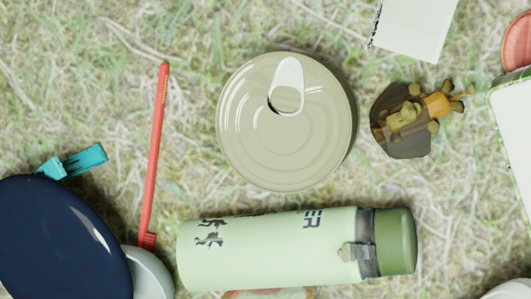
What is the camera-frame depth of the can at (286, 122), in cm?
69.9
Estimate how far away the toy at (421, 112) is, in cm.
68.0
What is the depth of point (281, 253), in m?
0.681
